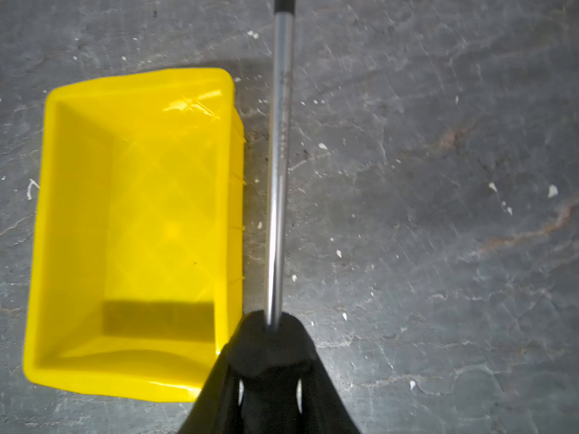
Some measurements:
1. Looking at this photo, what's the depth of pixel [94, 122]? Answer in a sentence.
It's about 24.5 centimetres away.
2. How far does the camera sit from pixel [138, 60]? Tell me briefly.
Estimated at 29.0 centimetres.
3. Tell me the distance from the camera to pixel [201, 267]. Tell me briefly.
Roughly 25.9 centimetres from the viewpoint.
4. How far into the scene is pixel [301, 178], counting from the camera? Tell me briefly.
26.0 centimetres.
5. How far would I have to move to get from pixel [293, 207] to pixel [301, 178] in a straight line? Answer in a sentence.
I get 3.0 centimetres.
6. Check whether the distance from the camera to pixel [517, 364] exceeds 40 centimetres. Answer yes or no.
no
7. Distance between pixel [201, 267] and pixel [138, 60] please
Tell me briefly.
25.2 centimetres
8. Less than 60 centimetres from the camera: is that where pixel [293, 207] is? Answer yes or no.
yes
